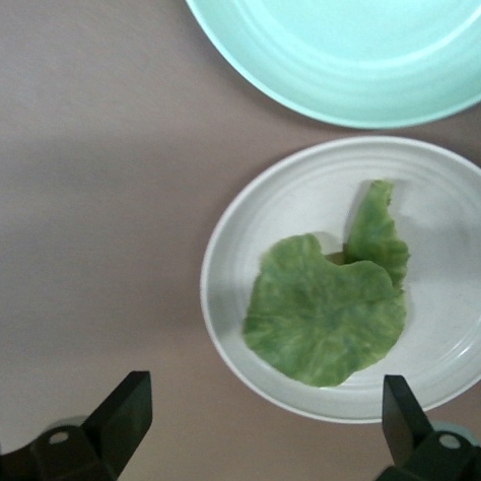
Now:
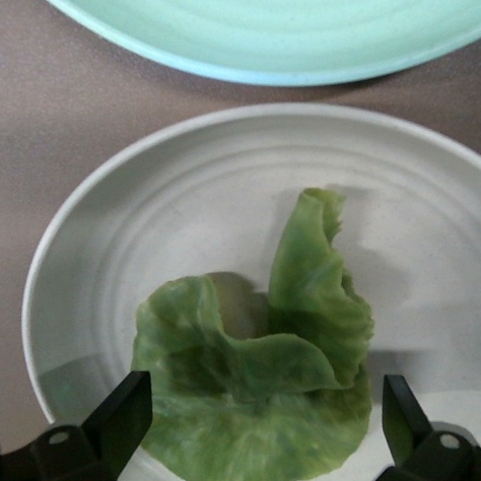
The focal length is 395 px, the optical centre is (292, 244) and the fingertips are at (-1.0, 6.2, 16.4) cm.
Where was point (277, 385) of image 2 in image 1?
[353, 297]
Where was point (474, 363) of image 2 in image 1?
[466, 285]
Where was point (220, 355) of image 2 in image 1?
[315, 281]
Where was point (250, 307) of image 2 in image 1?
[333, 253]
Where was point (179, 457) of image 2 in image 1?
[279, 357]
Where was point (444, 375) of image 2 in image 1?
[449, 293]
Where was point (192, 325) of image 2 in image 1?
[295, 266]
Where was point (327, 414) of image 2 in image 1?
[379, 319]
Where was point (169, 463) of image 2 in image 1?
[273, 362]
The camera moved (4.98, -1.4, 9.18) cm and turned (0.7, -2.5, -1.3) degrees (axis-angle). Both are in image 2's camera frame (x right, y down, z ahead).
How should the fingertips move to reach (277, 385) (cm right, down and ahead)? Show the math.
Match in image 1: (353, 297)
Lens distortion: small
Corrected for the turn = (353, 297) rotated by (-0.7, 2.5, 1.3) degrees = (370, 304)
Parallax in x = 370 − 277 = 93 px
Pixels from centre = 370 − 292 = 78 px
Depth = (focal length × move right − pixels from centre × move ahead) ÷ parallax = (395 × 4.98 − 78 × 9.18) ÷ 93 = (1967.1 − 716.04) ÷ 93 = 1251.06 ÷ 93 = 13.5 cm
Right of the camera = (x − centre x) × depth ÷ focal length = (277 − 292) × 13.5 ÷ 395 = -0.5 cm
Down from the camera = (y − centre y) × depth ÷ focal length = (385 − 244) × 13.5 ÷ 395 = 4.8 cm
Offset = (right, down, depth) − fingertips = (-0.5, 4.8, 13.5) − (-1.0, 6.2, 16.4) = (0.5, -1.4, -2.9) cm
Would closing now pinch that exact spot? maybe
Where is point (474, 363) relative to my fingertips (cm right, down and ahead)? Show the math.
Match in image 1: (466, 285)
Lens distortion: small
Corrected for the turn = (466, 285) rotated by (-0.7, 2.5, 1.3) degrees = (486, 295)
Parallax in y = 295 − 363 = -68 px
Pixels from centre = 295 − 244 = 51 px
Depth = (focal length × move down − pixels from centre × move ahead) ÷ parallax = (395 × (-1.4) − 51 × 9.18) ÷ (-68) = (-553 − 468.18) ÷ (-68) = -1021.18 ÷ (-68) = 15.0 cm
Right of the camera = (x − centre x) × depth ÷ focal length = (474 − 292) × 15.0 ÷ 395 = 6.9 cm
Down from the camera = (y − centre y) × depth ÷ focal length = (363 − 244) × 15.0 ÷ 395 = 4.5 cm
Offset = (right, down, depth) − fingertips = (6.9, 4.5, 15.0) − (-1.0, 6.2, 16.4) = (7.9, -1.7, -1.4) cm
Would closing now pinch that exact spot? no
